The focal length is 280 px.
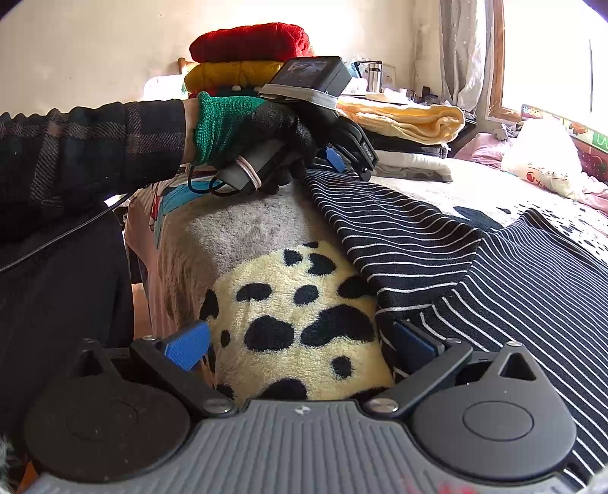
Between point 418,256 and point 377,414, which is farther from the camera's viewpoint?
point 418,256

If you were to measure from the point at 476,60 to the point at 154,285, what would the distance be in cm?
207.6

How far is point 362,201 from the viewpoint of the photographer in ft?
0.935

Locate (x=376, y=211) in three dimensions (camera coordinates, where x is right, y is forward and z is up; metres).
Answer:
(0.072, 0.263, 0.043)

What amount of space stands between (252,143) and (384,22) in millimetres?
2184

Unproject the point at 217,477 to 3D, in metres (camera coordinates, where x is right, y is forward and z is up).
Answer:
(-0.015, 0.037, -0.039)

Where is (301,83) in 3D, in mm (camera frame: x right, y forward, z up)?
(1, 253, 178)

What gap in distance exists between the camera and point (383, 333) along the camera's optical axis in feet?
0.448

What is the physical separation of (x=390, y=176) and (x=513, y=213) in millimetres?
225

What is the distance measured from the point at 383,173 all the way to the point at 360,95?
1050 millimetres

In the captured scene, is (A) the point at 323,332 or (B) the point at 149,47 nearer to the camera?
(A) the point at 323,332

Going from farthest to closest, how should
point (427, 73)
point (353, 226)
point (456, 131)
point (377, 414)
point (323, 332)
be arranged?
point (427, 73)
point (456, 131)
point (353, 226)
point (323, 332)
point (377, 414)

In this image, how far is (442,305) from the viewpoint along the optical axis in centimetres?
15.1

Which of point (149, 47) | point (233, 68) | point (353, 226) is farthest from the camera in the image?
point (149, 47)

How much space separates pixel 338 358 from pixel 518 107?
6.606 ft

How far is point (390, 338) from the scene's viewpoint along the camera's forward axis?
129 mm

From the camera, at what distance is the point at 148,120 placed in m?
0.199

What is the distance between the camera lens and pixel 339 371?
0.125 m

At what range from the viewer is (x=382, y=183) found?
407 mm

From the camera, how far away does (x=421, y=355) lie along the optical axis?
94mm

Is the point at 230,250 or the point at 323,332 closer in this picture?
the point at 323,332

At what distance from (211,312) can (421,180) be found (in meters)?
0.434

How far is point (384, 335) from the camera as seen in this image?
13.5 centimetres
